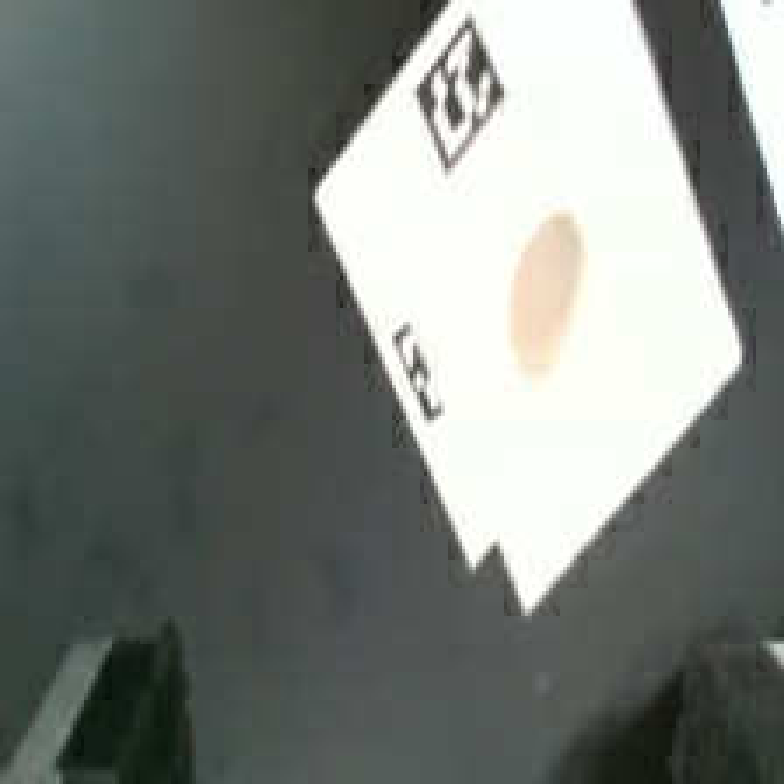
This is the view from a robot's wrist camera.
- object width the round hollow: 2 centimetres
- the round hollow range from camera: 19 centimetres
